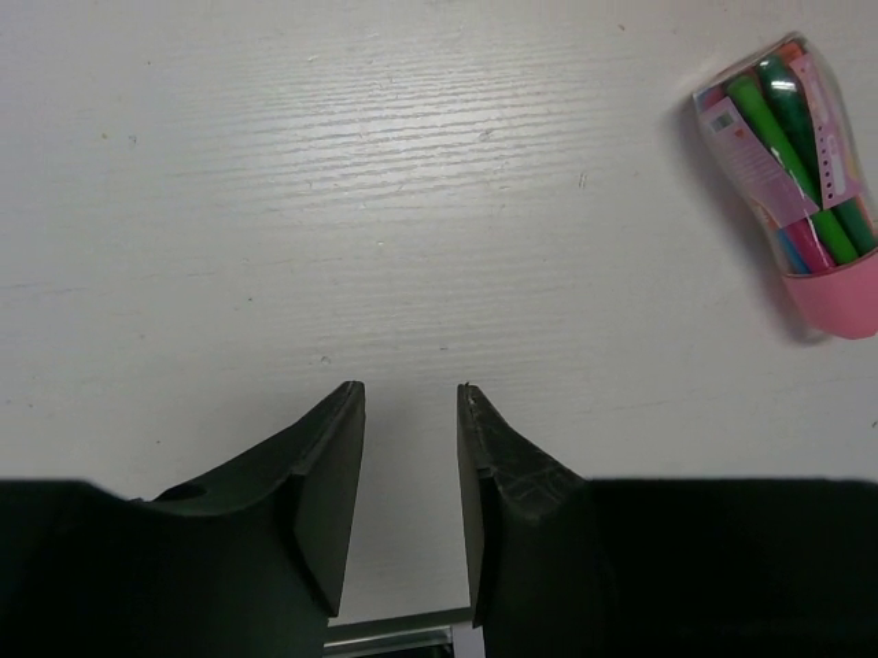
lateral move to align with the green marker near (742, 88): Right 0.127 metres
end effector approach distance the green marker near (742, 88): 0.125 metres
